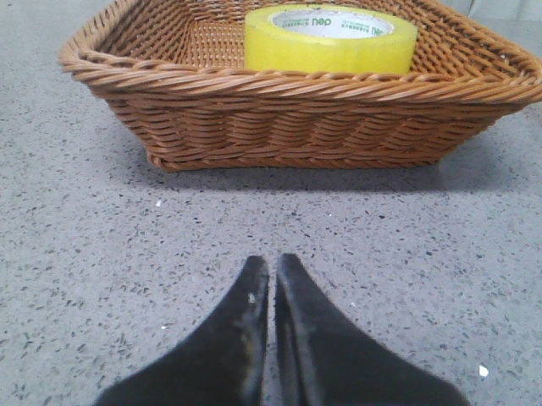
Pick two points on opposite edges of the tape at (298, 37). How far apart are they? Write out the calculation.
Actual size: about 10.3 cm
Edge pixels: (246, 35), (415, 41)
Apparent size = sqrt((415 - 246)^2 + (41 - 35)^2) = 169 px
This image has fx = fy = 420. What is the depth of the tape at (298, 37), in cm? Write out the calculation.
Depth = focal length * actual size / apparent size = 420 * 10.3 / 169 = 25.6 cm
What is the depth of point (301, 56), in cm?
23.7
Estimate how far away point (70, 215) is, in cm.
20.2
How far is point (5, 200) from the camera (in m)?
0.21
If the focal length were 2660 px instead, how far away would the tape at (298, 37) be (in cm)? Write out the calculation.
Depth = focal length * actual size / apparent size = 2660 * 10.3 / 169 = 162.1 cm
